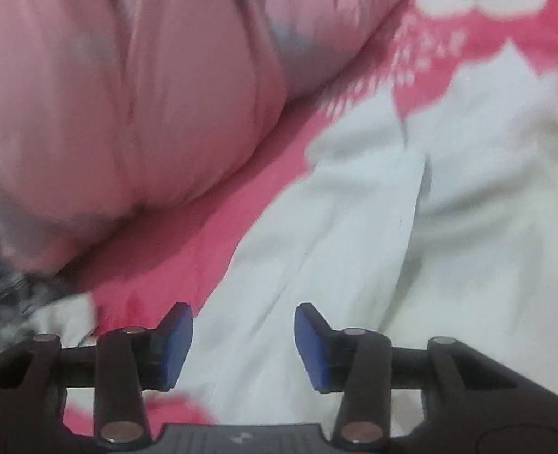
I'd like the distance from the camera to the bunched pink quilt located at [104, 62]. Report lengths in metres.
0.350 metres
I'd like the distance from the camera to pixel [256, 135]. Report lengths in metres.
0.492 metres
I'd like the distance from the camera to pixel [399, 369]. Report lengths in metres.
0.089 metres
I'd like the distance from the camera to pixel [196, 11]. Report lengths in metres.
0.369 metres
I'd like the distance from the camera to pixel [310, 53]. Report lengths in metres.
0.443 metres
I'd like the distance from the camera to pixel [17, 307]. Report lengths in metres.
0.497 metres
